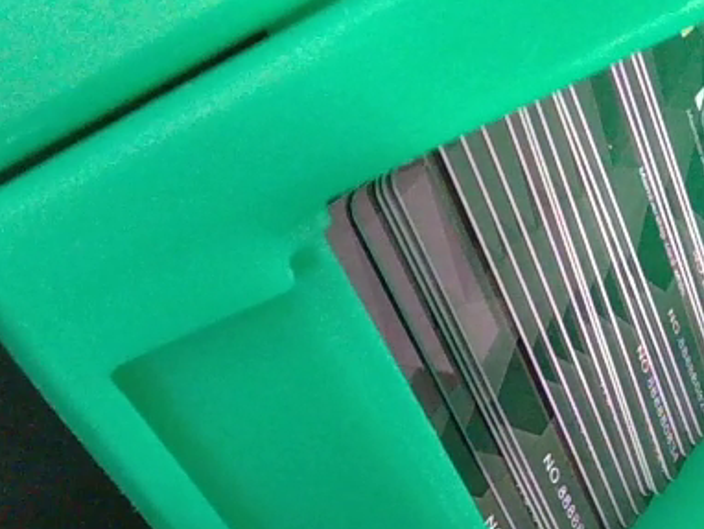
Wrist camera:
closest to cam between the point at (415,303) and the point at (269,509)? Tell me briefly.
The point at (269,509), I think.

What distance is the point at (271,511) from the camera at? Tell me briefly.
Somewhere near 0.069 metres.

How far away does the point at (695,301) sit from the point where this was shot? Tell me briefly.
Roughly 0.165 metres.

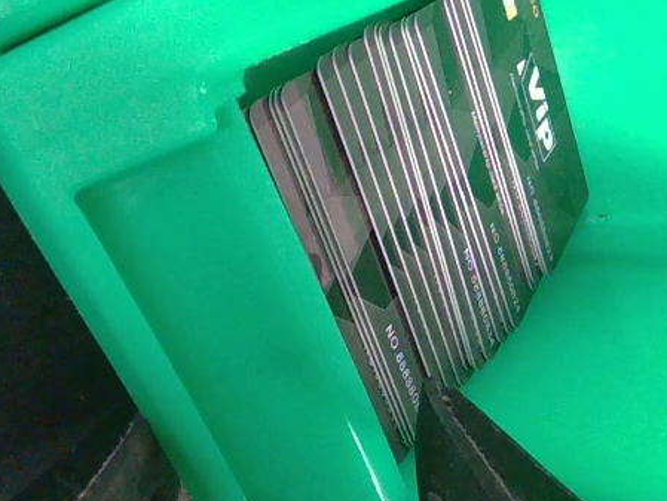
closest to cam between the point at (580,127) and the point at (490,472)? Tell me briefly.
The point at (490,472), I think.

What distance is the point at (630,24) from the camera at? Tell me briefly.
Somewhere near 0.176 metres.

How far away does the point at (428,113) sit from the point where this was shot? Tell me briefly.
Roughly 0.134 metres.

